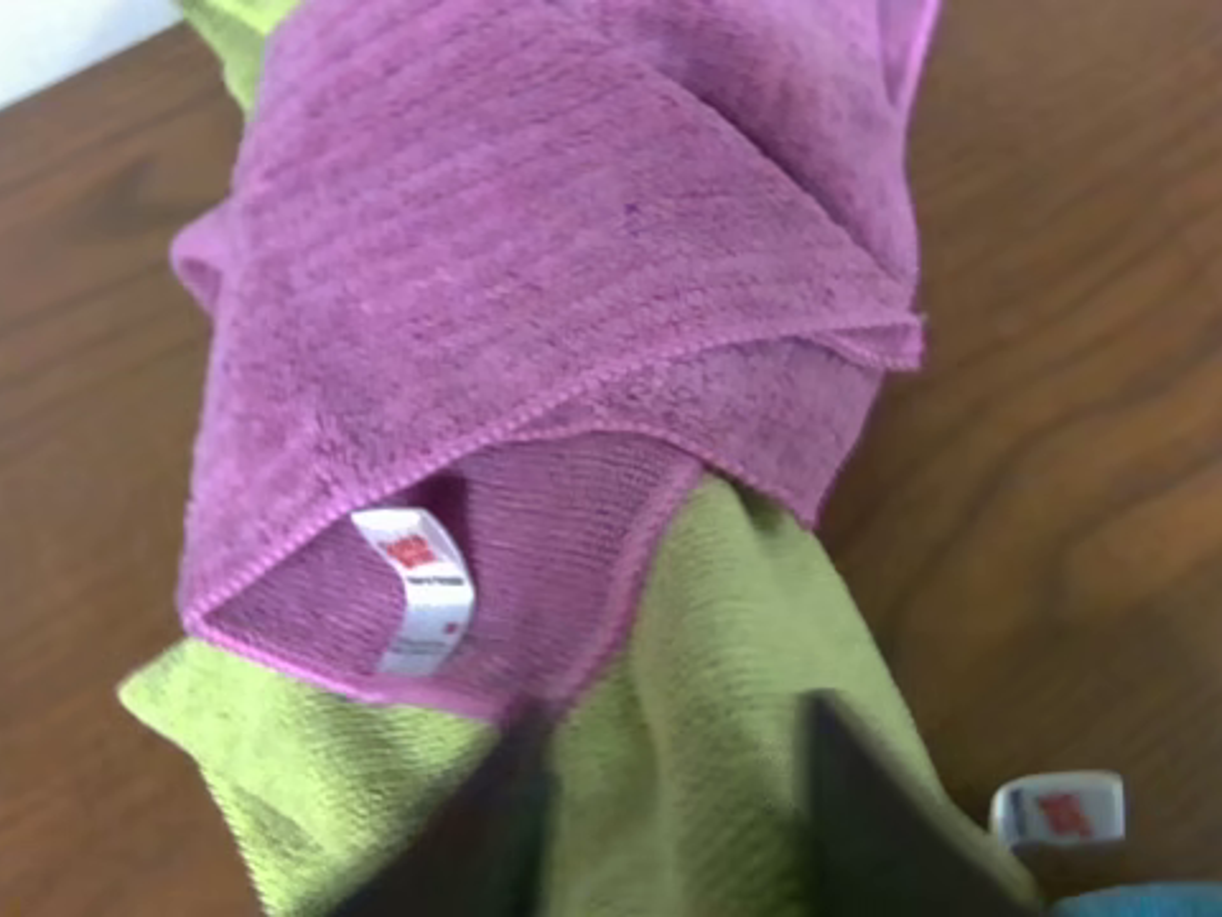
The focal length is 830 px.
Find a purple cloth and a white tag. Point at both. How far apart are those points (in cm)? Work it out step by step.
Purple cloth: pixel (546, 266), depth ~ 16.2 cm
White tag: pixel (403, 533), depth ~ 15.6 cm
Offset in the image plane ~ 5.8 cm
Depth offset = 16.2 - 15.6 = 0.6 cm
Distance = sqrt(offset in the image plane**2 + depth offset**2) = sqrt(5.8**2 + 0.6**2) = 5.8 cm
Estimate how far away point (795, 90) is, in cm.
19.1
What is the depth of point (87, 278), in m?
0.270
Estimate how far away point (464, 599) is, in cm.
15.7
